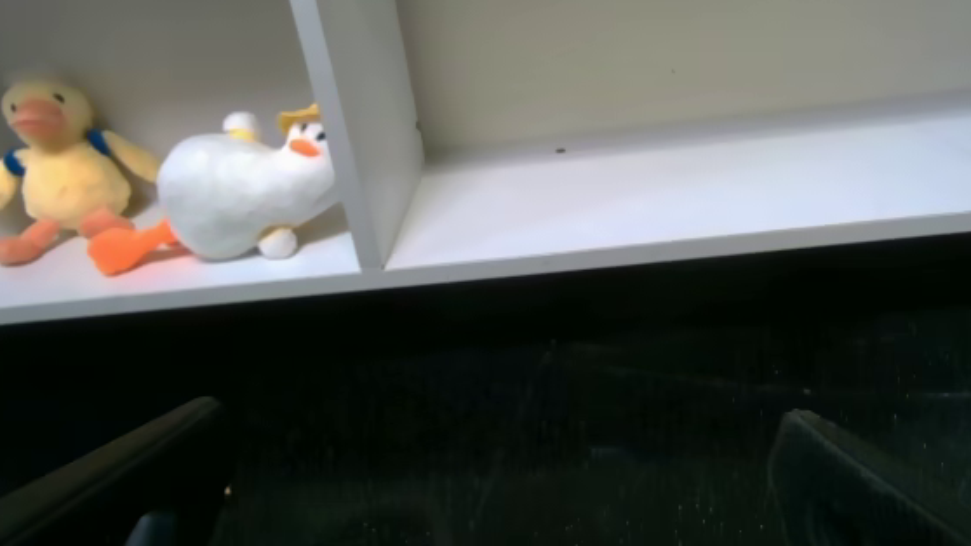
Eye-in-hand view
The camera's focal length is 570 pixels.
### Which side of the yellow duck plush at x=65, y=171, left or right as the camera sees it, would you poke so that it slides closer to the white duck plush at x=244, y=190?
left

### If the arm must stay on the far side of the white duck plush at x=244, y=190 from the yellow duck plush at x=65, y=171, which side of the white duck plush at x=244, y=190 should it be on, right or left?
right

